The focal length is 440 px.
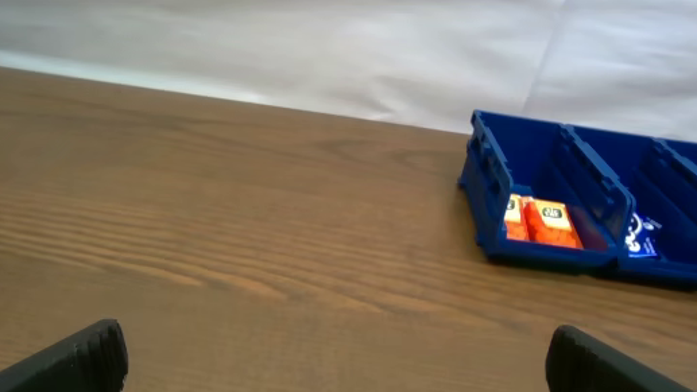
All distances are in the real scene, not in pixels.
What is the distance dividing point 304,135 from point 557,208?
0.973ft

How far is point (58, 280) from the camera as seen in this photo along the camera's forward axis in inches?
11.73

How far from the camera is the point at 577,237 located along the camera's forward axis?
15.23 inches

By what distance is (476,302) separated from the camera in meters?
0.347

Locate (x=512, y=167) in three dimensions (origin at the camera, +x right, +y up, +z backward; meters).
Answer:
(0.178, 0.031, -0.483)

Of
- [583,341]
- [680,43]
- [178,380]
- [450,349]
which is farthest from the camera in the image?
[680,43]

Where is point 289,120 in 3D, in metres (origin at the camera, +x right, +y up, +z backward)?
(-0.079, 0.100, -0.574)

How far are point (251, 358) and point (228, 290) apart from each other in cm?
6.2

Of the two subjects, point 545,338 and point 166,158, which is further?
point 166,158

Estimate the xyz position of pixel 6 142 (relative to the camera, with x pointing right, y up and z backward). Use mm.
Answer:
(-357, 56, -434)

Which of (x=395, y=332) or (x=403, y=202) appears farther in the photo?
(x=403, y=202)

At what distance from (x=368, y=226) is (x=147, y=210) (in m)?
0.199

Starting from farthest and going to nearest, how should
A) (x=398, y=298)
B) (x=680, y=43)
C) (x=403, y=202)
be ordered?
(x=680, y=43)
(x=403, y=202)
(x=398, y=298)

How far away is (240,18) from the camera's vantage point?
0.541m

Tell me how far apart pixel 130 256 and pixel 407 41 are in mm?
397

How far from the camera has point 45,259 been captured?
12.30 inches

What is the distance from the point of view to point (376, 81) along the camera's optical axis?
0.567m

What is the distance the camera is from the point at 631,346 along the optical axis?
332 millimetres

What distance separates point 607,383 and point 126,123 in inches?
21.38

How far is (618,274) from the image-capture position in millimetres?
390

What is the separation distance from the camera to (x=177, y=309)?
29.6 centimetres

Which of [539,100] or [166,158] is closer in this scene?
[166,158]

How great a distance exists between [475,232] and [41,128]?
477 mm
